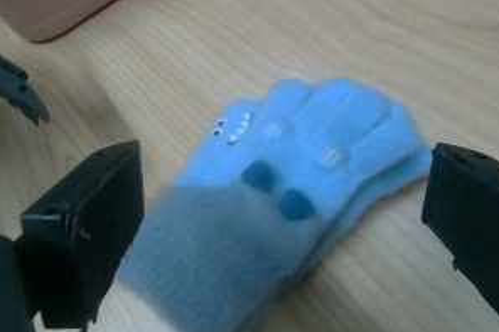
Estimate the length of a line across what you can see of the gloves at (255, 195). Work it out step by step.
Physical size ≈ 7.5 cm
Endpoints: (206, 139), (316, 264)
Apparent size = √((316 - 206)² + (264 - 139)²) = 167 px
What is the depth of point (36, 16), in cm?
26.1
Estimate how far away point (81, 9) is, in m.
0.276
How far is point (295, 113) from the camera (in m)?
0.179
